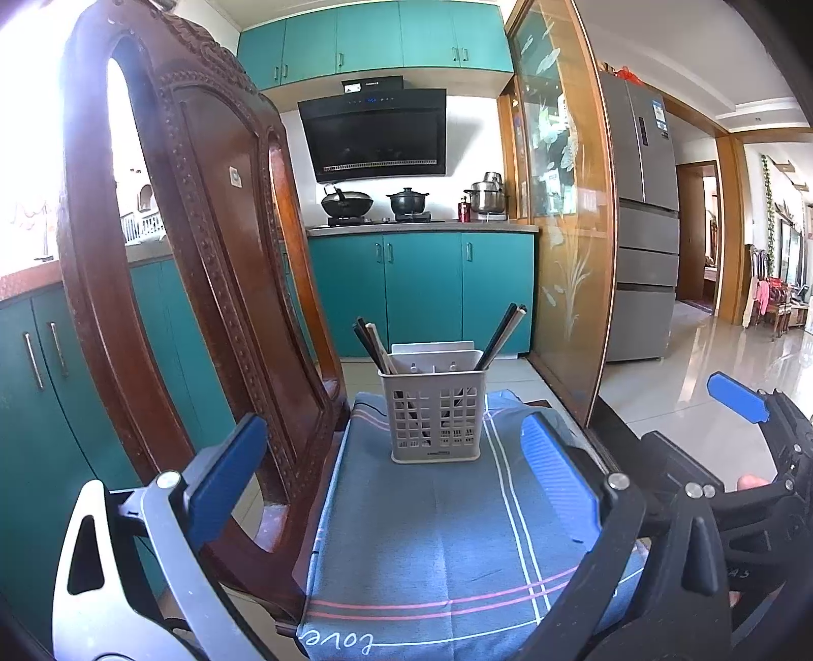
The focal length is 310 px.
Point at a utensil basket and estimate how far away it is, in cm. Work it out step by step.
Pixel: (436, 402)
Endpoints: (387, 404), (484, 400)
Size in pixels = √((484 - 387)² + (404 - 400)²) = 97 px
Actual size ≈ 12.9 cm
Depth = focal length × actual size / size in pixels = 310 × 12.9 / 97 = 41.2 cm
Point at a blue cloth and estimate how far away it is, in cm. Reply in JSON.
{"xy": [433, 561], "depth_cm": 26.5}
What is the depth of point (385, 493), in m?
0.375
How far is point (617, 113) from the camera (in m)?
1.114
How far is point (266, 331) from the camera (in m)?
0.301
